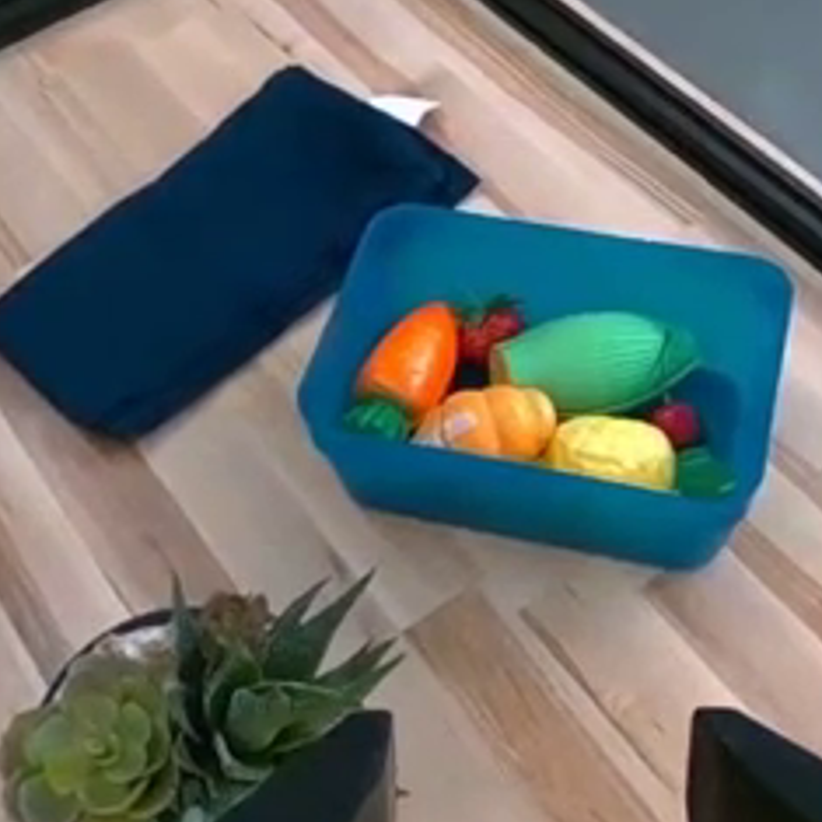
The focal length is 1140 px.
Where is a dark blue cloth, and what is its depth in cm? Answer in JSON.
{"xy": [204, 264], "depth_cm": 57.3}
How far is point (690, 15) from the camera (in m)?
2.026
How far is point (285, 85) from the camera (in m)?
0.619
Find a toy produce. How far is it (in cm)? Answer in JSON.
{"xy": [491, 421], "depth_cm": 46.3}
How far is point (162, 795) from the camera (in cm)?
37.0
